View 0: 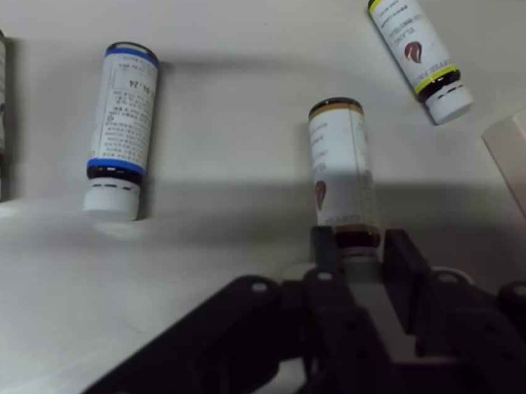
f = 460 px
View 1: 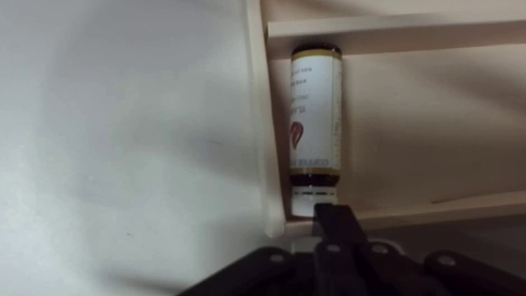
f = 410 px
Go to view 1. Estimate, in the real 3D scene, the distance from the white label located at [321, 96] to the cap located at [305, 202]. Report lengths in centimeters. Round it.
5 cm
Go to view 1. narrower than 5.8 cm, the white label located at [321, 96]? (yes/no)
yes
